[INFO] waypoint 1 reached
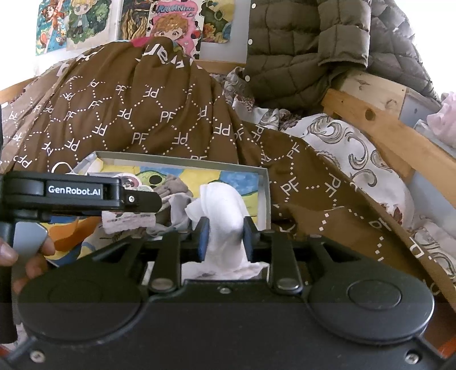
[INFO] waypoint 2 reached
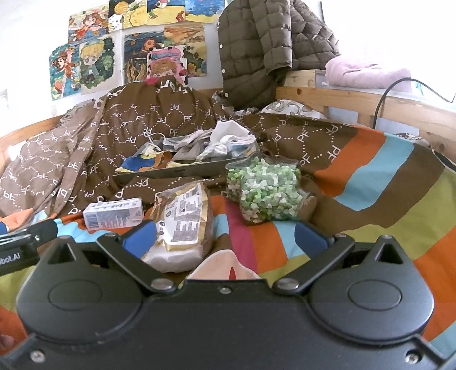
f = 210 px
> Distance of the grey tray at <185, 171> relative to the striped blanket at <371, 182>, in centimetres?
41.6 cm
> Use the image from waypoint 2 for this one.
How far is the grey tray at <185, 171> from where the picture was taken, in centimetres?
52.0 cm
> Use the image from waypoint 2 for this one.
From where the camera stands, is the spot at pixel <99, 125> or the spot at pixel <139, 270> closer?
the spot at pixel <139, 270>
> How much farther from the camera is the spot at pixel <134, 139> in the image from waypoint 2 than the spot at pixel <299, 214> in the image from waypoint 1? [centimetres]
51.2 cm
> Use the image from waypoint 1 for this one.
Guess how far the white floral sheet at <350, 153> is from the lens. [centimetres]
33.4 cm
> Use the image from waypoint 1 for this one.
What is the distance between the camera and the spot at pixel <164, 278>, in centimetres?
5.8 cm
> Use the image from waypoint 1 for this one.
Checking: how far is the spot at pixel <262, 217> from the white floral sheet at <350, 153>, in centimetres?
20.5 cm
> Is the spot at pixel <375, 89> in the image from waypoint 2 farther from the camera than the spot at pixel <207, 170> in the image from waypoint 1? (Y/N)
Y
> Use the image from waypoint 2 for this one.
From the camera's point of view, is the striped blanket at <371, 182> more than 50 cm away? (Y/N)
N
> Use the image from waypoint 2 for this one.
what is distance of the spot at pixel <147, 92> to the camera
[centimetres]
94.3 cm
